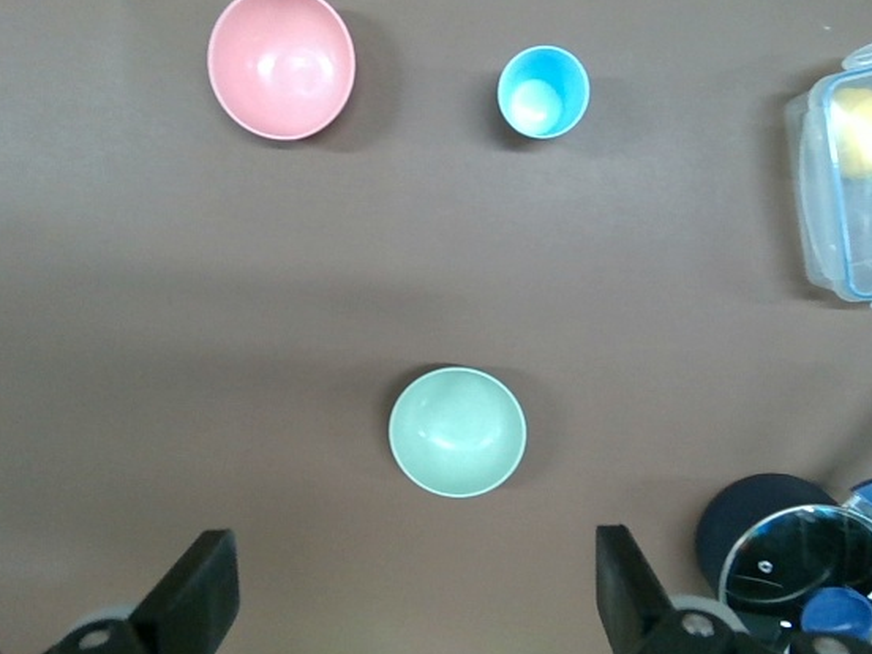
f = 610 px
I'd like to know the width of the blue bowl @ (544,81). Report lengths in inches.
Around 3.2 inches across.

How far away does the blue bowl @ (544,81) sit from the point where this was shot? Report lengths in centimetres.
58.3 centimetres or so.

